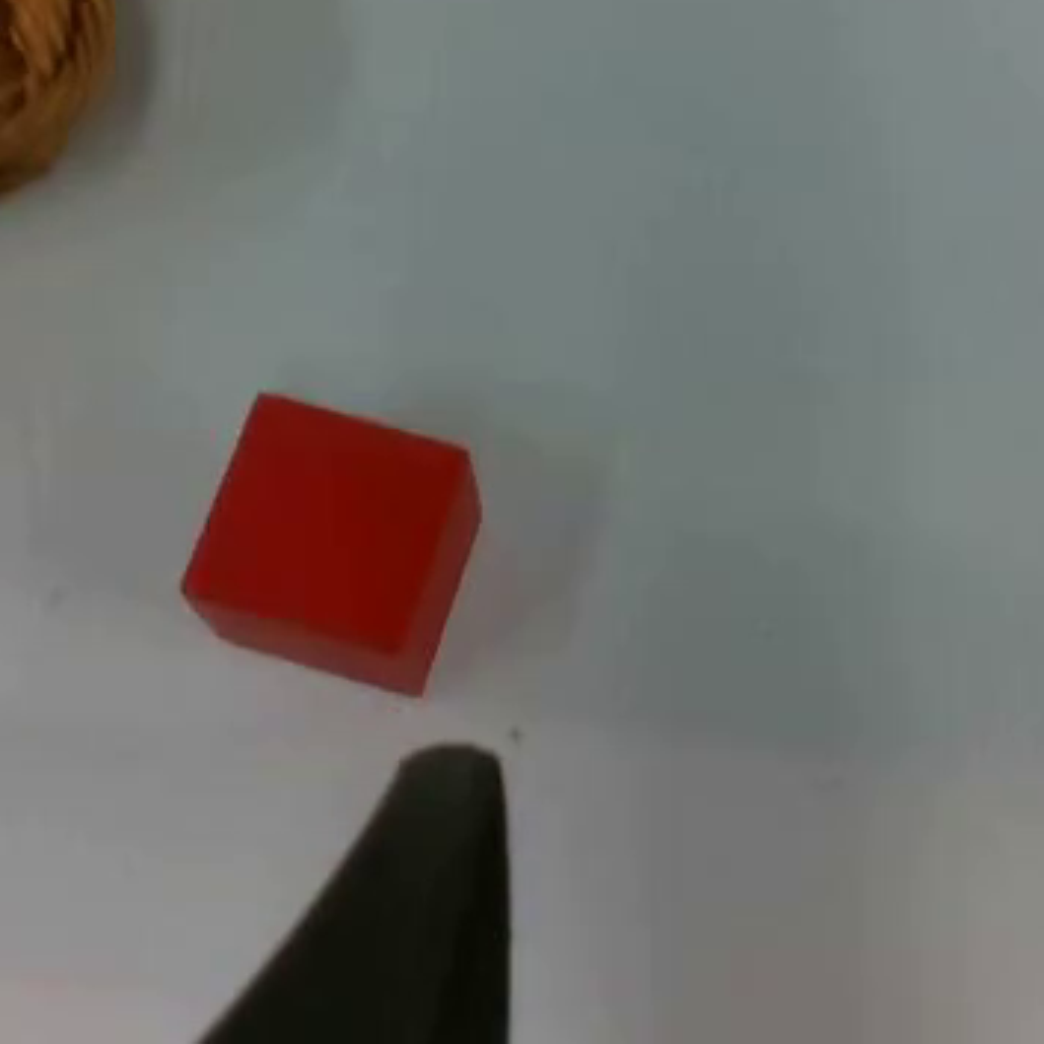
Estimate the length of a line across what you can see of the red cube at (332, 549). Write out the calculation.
Real size ≈ 5.7 cm
Edge pixels: (296, 660), (375, 422)
Size in pixels = √((375 - 296)² + (660 - 422)²) = 251 px
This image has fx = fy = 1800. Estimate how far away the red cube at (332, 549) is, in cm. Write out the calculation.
Depth = focal length × real size / size in pixels = 1800 × 5.7 / 251 = 40.9 cm
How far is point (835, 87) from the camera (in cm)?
48.6
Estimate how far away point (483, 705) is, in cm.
41.8
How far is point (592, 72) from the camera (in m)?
0.487
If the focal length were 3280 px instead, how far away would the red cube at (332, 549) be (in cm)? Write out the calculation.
Depth = focal length × real size / size in pixels = 3280 × 5.7 / 251 = 74.5 cm
